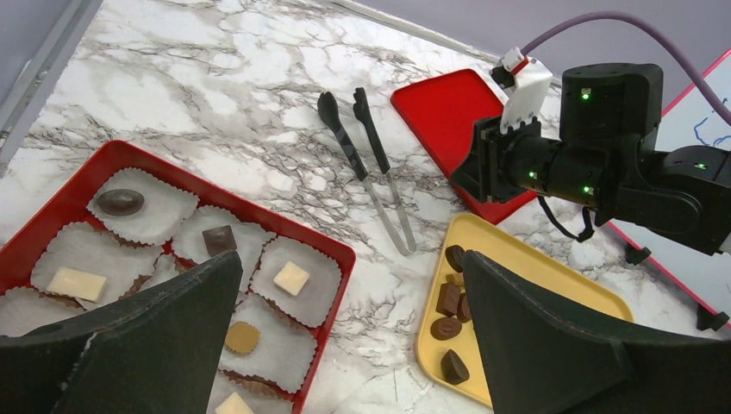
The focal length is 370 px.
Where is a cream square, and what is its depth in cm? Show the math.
Position in the image: (293, 276)
Edge pixels: (283, 290), (299, 267)
Size in pixels = √((299 − 283)² + (290 − 267)²) = 28 px
True size ≈ 2.7 cm
Depth = focal length × true size ÷ size in pixels = 370 × 2.7 ÷ 28 = 35.7 cm
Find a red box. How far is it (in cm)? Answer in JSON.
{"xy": [117, 155], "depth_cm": 34.1}
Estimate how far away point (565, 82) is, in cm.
31.6
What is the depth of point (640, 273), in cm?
59.2
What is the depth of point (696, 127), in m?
0.539
